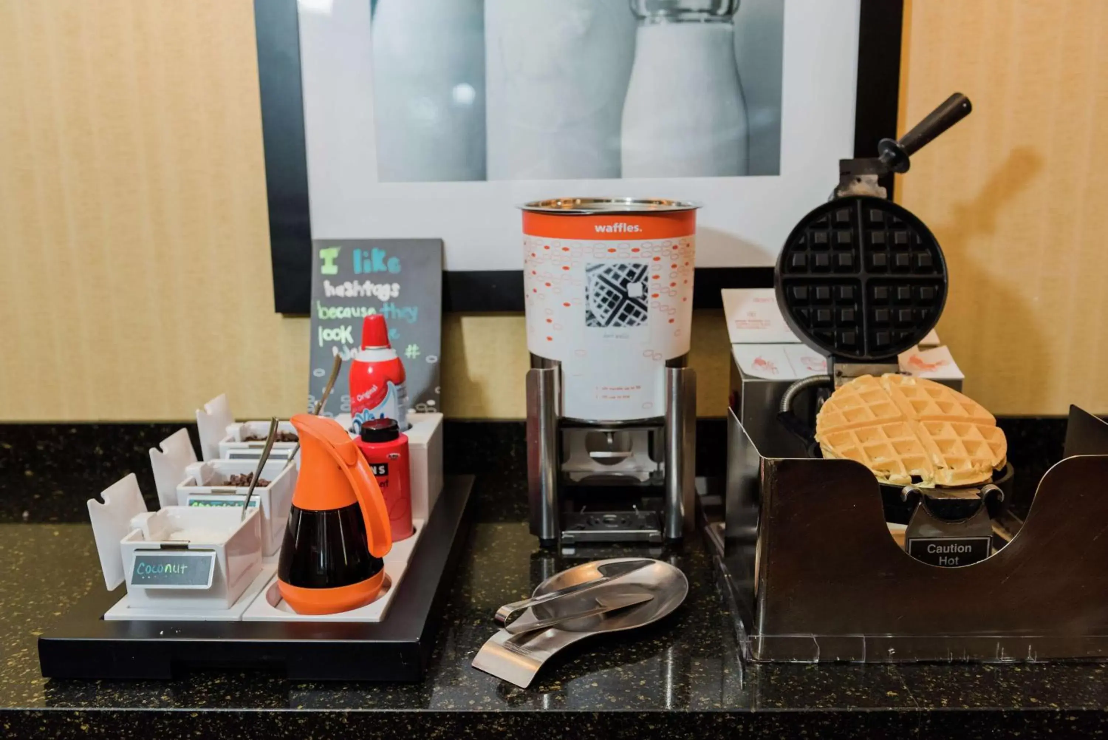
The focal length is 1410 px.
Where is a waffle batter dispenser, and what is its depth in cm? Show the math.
Pixel: (609, 368)
Edge pixels: (606, 199), (609, 542)
Span in the image = √((609 − 606)² + (542 − 199)²) = 343 px
Real span ≈ 37.9 cm
Depth = focal length × real span / span in the image = 1410 × 37.9 / 343 = 155.8 cm
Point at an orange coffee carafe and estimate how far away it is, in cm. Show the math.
Pixel: (332, 525)
Edge pixels: (332, 421), (332, 611)
Span in the image = 611 − 421 = 190 px
Real span ≈ 18.9 cm
Depth = focal length × real span / span in the image = 1410 × 18.9 / 190 = 140.3 cm
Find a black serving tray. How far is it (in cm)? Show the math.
Pixel: (278, 639)
Edge pixels: (42, 672), (448, 593)
Span in the image = √((448 − 42)² + (672 − 593)²) = 414 px
Real span ≈ 40.1 cm
Depth = focal length × real span / span in the image = 1410 × 40.1 / 414 = 136.6 cm
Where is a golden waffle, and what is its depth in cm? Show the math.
Pixel: (911, 432)
Edge pixels: (820, 412), (1006, 452)
Span in the image = √((1006 − 820)² + (452 − 412)²) = 190 px
Real span ≈ 19.6 cm
Depth = focal length × real span / span in the image = 1410 × 19.6 / 190 = 145.5 cm
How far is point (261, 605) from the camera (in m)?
1.42
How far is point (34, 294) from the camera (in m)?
1.85
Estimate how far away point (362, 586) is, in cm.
141.5
